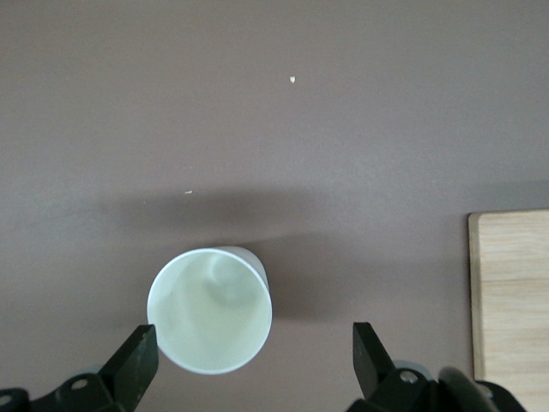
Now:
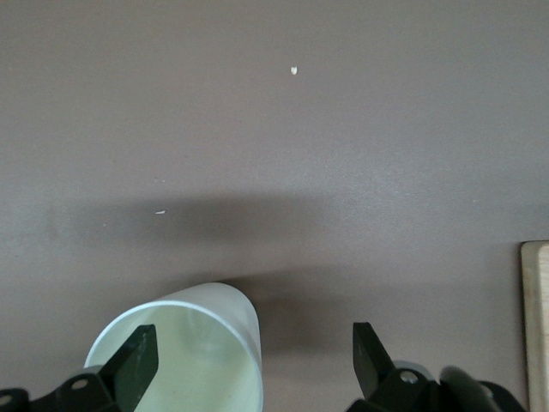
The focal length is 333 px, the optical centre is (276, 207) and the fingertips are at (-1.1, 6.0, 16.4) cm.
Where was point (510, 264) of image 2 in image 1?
[460, 230]
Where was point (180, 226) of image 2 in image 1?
[204, 204]
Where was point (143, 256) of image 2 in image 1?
[175, 227]
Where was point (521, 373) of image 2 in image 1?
[466, 312]
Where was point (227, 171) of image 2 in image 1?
[240, 159]
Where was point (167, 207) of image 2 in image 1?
[193, 188]
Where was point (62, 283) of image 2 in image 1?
[112, 248]
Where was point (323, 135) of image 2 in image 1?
[316, 130]
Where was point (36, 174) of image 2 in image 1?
[89, 163]
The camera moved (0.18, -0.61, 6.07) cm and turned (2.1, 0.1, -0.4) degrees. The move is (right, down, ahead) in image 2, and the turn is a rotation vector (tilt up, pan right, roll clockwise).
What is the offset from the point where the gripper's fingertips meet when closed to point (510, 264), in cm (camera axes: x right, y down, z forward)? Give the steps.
In image 1: (460, 230)
Lens distortion: small
With the camera's turn undone = (460, 230) rotated by (-2.1, -0.1, 0.4) degrees = (460, 244)
Parallax in x = 460 - 510 = -50 px
Pixels from centre = 460 - 276 = 184 px
Depth = (focal length × move right - pixels from centre × move ahead) / parallax = (333 × 0.18 - 184 × 6.07) / (-50) = (59.94 - 1116.88) / (-50) = -1056.94 / (-50) = 21.1 cm
Right of the camera ≈ 15.0 cm
Down from the camera ≈ 3.7 cm
From the fingertips = (right, down, depth) - fingertips = (15.0, 3.7, 21.1) - (-1.1, 6.0, 16.4) = (16.1, -2.3, 4.7) cm
If I closed now, would that point be between the fingertips? no
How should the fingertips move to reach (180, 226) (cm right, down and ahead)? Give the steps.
In image 1: (204, 204)
Lens distortion: small
With the camera's turn undone = (204, 204) rotated by (-2.1, -0.1, 0.4) degrees = (203, 216)
Parallax in x = 203 - 180 = 23 px
Pixels from centre = 203 - 276 = -73 px
Depth = (focal length × move right - pixels from centre × move ahead) / parallax = (333 × 0.18 - (-73) × 6.07) / 23 = (59.94 - (-443.11)) / 23 = 503.05 / 23 = 21.9 cm
Right of the camera = (x - centre x) × depth / focal length = (180 - 276) × 21.9 / 333 = -6.3 cm
Down from the camera = (y - centre y) × depth / focal length = (226 - 207) × 21.9 / 333 = 1.2 cm
From the fingertips = (right, down, depth) - fingertips = (-6.3, 1.2, 21.9) - (-1.1, 6.0, 16.4) = (-5.2, -4.8, 5.5) cm
If I closed now, would that point be between the fingertips? no
